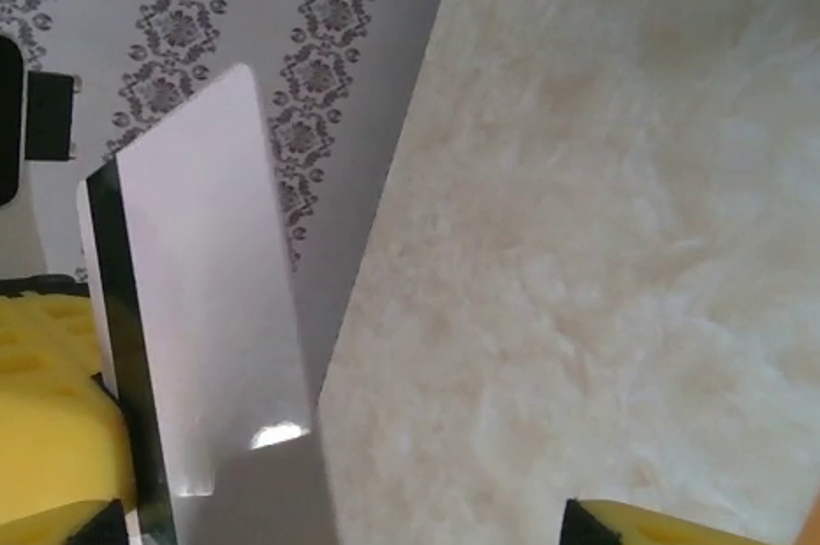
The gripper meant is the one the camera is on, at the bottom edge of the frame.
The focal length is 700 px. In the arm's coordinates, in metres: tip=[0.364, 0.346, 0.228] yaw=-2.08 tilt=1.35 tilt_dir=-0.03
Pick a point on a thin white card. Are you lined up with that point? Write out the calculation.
Thin white card: at (219, 354)
Where the gripper would land if it went straight down: (346, 534)
Gap right in the picture ≈ 0.013 m, after correcting for the viewing angle (in raw pixels, the point is left of the landing spot)
Gap up in the picture ≈ 0.016 m
Picture right, in the arm's axes = (cos(yaw), sin(yaw)) = (cos(-2.08), sin(-2.08)) = (-0.487, -0.873)
Picture up, in the arm's axes = (-sin(yaw), cos(yaw)) = (0.873, -0.487)
Move = gap right * picture right + gap up * picture up = 0.013 * (-0.487, -0.873) + 0.016 * (0.873, -0.487) = (0.008, -0.019) m
Target = tip + move = (0.364, 0.346) + (0.008, -0.019) = (0.372, 0.327) m
Distance to move = sqrt(0.008^2 + (-0.019)^2) = 0.021 m
Lined up (within 0.02 m)? 0.021 >= 0.02, so no
